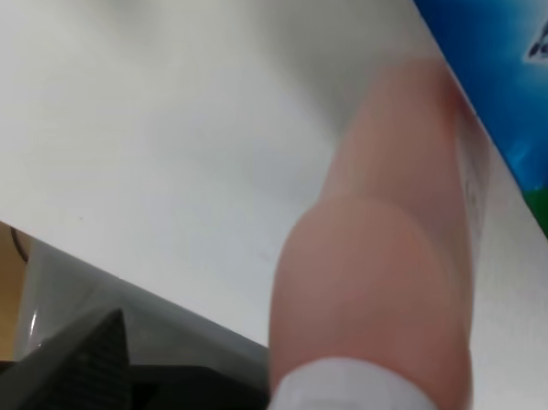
Homework: in the wrist camera image, how far above or below the gripper axis is the pink bottle at pixel (386,257), in cm? Positive means up. 2.6
How far should you strafe to line up with the pink bottle at pixel (386,257), in cm? Count right as positive. 0.5
